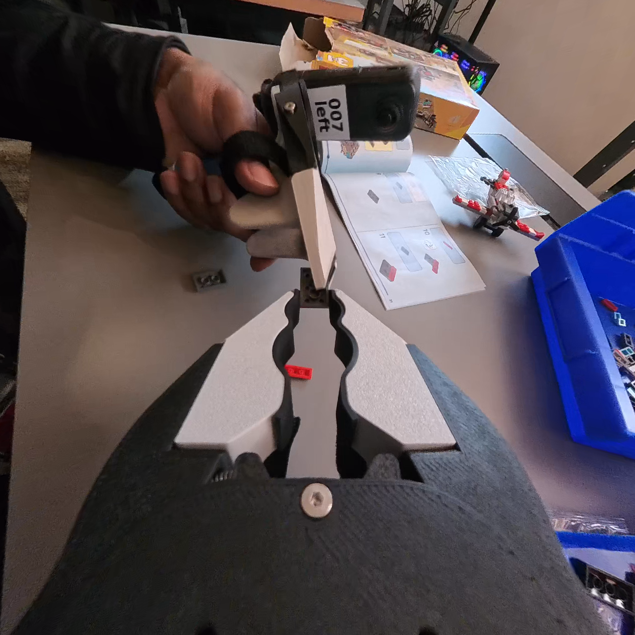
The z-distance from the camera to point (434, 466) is 6 centimeters.
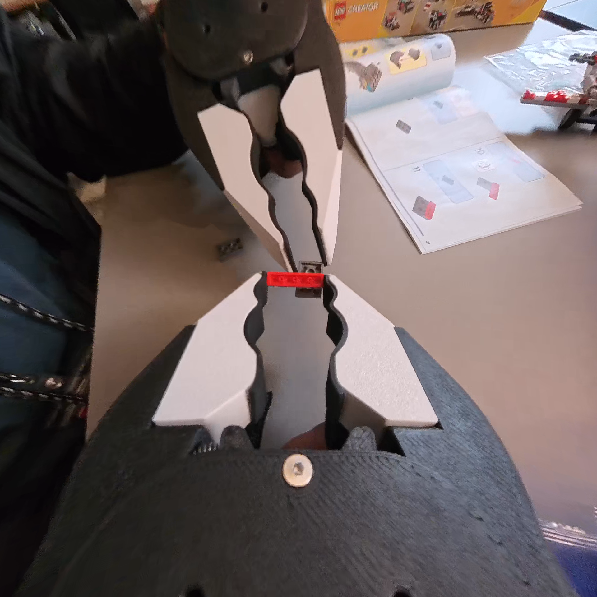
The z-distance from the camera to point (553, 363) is 15 centimeters.
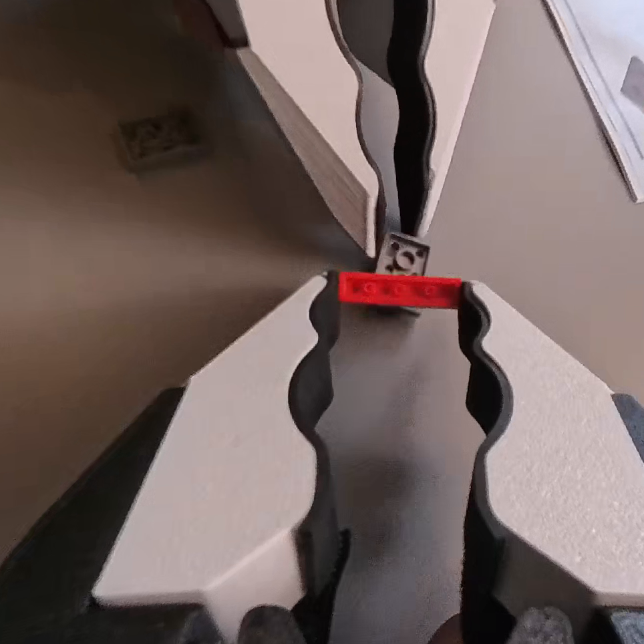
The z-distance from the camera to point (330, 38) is 12 centimeters.
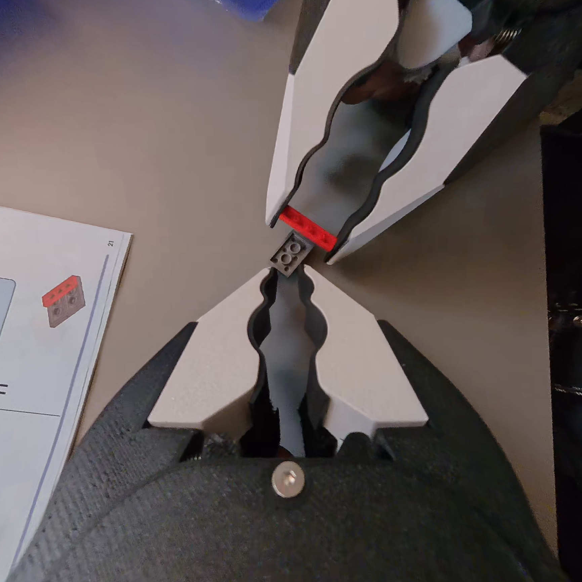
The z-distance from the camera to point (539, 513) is 16 centimeters.
